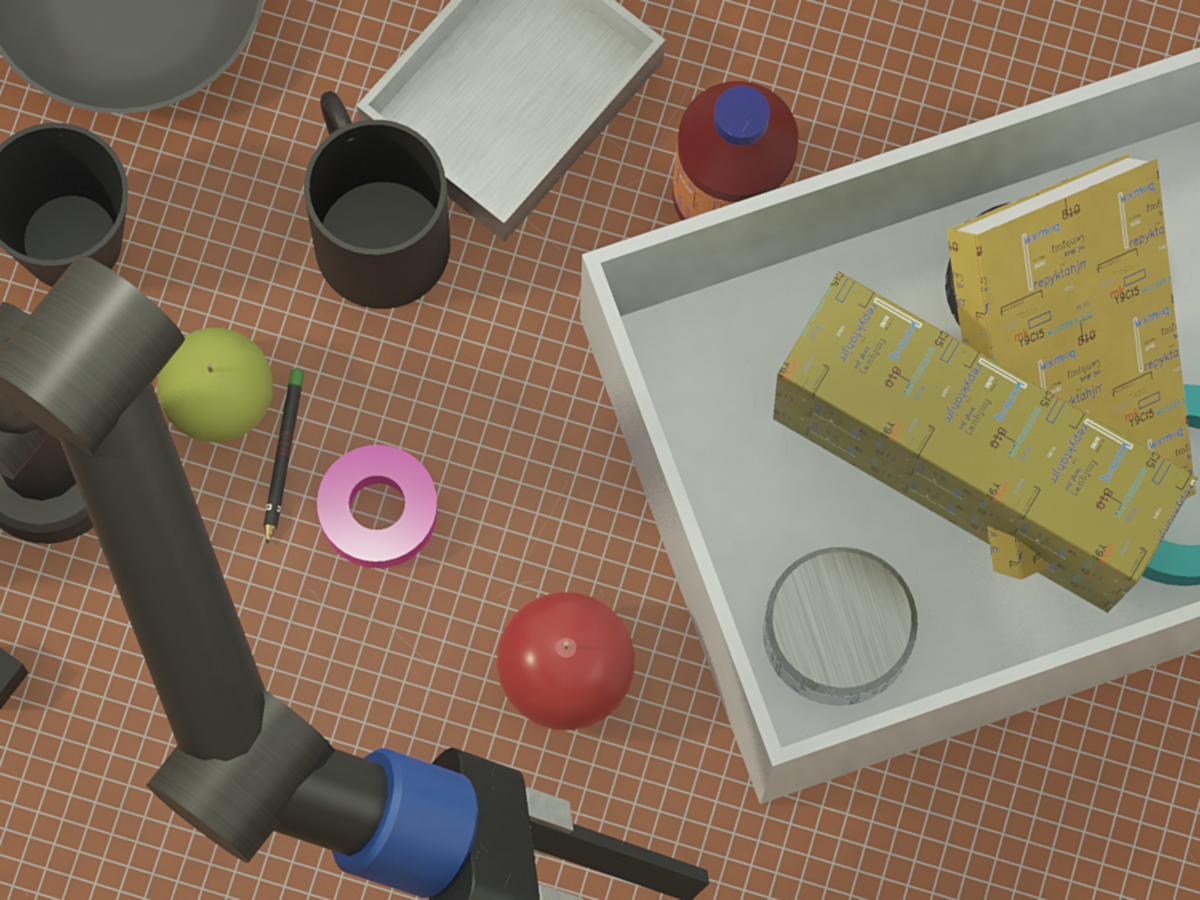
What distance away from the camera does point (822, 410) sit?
2.045 m

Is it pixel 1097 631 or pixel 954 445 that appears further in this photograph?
pixel 1097 631

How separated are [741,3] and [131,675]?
20.98 inches

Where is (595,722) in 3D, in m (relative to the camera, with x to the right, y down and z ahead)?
(-0.002, 0.150, 2.115)

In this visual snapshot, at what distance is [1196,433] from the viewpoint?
2196 millimetres

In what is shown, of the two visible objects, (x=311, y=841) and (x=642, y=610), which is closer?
(x=311, y=841)

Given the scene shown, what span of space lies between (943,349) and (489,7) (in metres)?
0.402

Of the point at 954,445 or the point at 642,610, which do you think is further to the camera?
the point at 642,610

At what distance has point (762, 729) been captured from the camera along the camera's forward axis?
202.9 centimetres

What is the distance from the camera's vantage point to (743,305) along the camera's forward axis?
87.07 inches

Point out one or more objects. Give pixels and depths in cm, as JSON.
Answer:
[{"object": "pen", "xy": [283, 452], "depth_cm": 218.0}, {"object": "cup", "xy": [60, 199], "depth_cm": 222.1}]

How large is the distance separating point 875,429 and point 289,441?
0.364 meters

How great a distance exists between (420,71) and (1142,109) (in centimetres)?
41.9

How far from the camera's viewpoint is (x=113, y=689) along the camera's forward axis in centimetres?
215.1

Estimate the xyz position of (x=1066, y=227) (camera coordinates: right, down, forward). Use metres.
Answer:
(0.250, -0.119, 2.059)

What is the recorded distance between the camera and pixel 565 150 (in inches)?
86.60

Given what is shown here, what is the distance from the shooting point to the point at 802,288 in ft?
7.266

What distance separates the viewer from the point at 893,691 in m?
2.155
